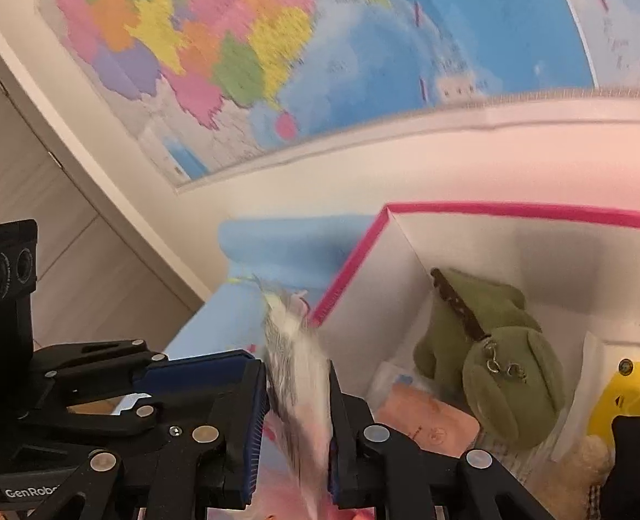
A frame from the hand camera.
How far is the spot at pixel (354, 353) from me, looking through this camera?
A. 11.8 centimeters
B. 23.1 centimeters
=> B
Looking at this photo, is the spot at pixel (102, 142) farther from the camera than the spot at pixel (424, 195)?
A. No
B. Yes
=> B
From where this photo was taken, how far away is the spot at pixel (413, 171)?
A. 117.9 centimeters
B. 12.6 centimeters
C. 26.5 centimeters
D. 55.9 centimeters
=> C
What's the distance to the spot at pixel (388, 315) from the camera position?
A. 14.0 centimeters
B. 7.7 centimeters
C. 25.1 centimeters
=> C
